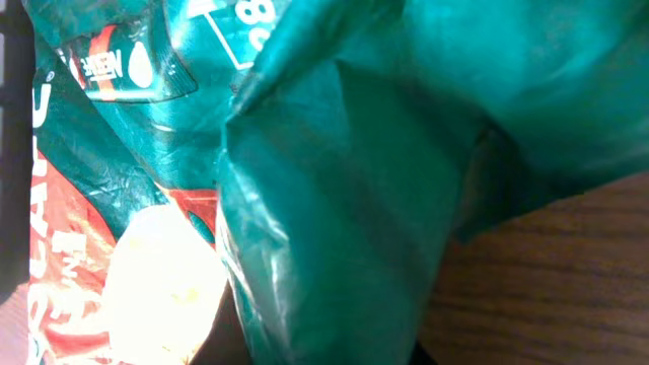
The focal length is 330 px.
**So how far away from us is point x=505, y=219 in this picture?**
0.102 metres.

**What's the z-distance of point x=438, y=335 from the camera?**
0.112 metres.

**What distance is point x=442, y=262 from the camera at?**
0.111 metres.

